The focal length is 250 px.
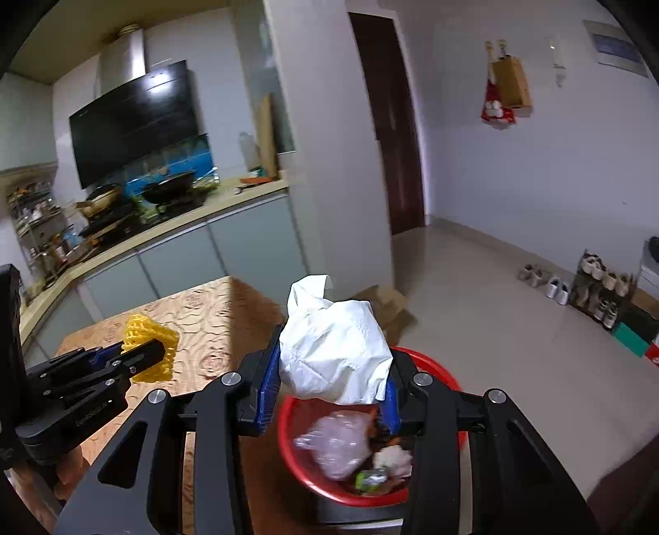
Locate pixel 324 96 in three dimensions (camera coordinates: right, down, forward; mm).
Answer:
(-11, -597, 726)

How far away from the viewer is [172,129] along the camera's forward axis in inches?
42.34

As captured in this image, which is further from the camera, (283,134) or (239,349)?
(283,134)

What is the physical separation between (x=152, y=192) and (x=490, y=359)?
1722mm

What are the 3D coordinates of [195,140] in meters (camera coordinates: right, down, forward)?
(-0.799, -0.786, 1.243)

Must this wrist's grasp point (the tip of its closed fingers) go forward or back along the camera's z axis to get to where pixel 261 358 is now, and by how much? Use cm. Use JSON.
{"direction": "back", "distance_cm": 3.5}

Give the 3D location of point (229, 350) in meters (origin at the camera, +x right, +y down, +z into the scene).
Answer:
(-0.150, 0.122, 0.353)

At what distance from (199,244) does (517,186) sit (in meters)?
1.915

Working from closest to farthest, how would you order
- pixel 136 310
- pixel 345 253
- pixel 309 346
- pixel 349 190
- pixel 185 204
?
pixel 309 346, pixel 136 310, pixel 349 190, pixel 345 253, pixel 185 204

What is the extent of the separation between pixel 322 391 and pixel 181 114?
157.4cm

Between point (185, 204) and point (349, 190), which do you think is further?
point (185, 204)

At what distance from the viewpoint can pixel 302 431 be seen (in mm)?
260

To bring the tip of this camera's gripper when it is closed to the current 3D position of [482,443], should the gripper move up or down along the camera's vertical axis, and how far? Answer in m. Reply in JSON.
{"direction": "down", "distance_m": 0.017}

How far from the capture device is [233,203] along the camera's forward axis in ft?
3.299

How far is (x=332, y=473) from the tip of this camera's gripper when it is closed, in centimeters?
23.5

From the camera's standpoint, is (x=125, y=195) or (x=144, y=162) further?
(x=144, y=162)

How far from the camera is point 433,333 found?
114.2cm

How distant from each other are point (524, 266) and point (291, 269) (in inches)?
57.69

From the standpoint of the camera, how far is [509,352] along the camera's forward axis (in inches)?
35.52

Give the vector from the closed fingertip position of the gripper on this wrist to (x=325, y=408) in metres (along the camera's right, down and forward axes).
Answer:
(-0.004, 0.153, 0.184)

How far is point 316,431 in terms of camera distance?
25.7 centimetres

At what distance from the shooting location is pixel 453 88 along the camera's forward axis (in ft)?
4.408

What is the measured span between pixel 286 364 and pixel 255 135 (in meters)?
1.591

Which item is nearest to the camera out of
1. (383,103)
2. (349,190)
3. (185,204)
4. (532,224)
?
(349,190)

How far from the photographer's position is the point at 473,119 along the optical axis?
135.5 cm

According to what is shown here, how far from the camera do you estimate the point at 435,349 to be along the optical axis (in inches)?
41.69

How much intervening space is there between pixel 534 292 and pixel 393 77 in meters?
1.905
